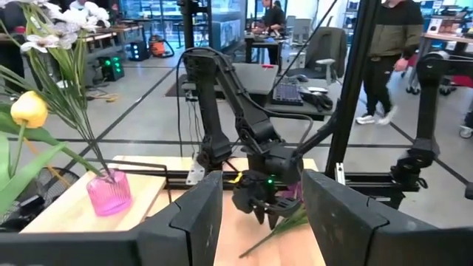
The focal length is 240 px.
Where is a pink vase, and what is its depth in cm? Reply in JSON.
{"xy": [109, 193], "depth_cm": 44.5}
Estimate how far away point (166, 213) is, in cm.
6.6
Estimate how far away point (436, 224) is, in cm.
168.4
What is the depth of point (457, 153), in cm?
256.5
